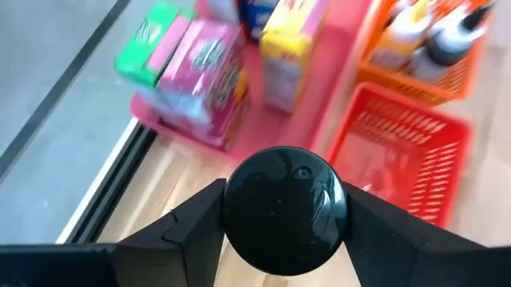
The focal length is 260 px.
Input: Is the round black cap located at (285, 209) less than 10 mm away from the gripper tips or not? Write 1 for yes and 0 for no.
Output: 0
